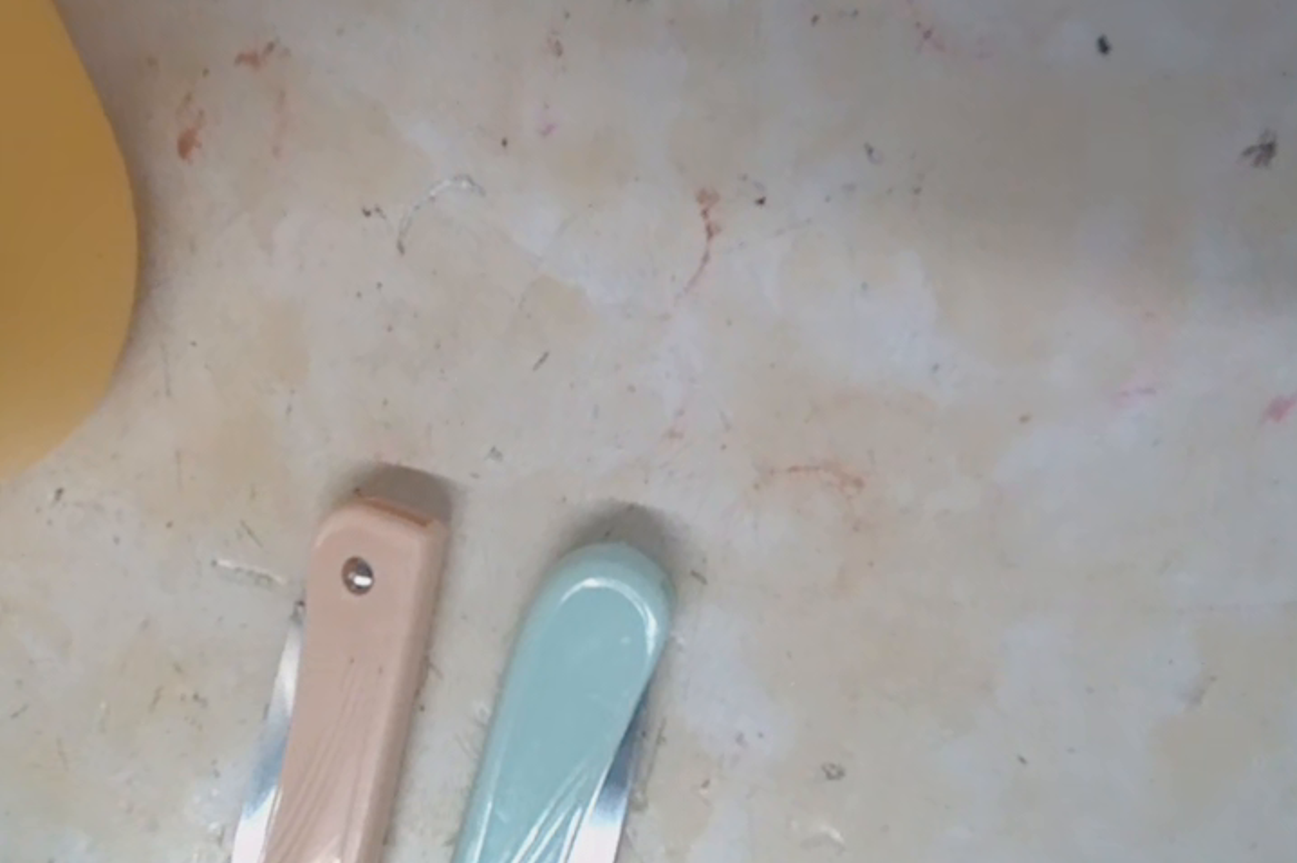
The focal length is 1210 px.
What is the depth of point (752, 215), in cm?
18.4
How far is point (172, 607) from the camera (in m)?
0.217
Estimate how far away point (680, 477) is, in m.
0.192
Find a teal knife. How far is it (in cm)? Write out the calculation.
Location: (564, 741)
Edges: (466, 811), (615, 852)
Span in the image = sqrt((615 - 466)^2 + (852 - 811)^2) = 155 px
Real span: about 2.5 cm
Depth = focal length * real span / span in the image = 1210 * 2.5 / 155 = 19.5 cm
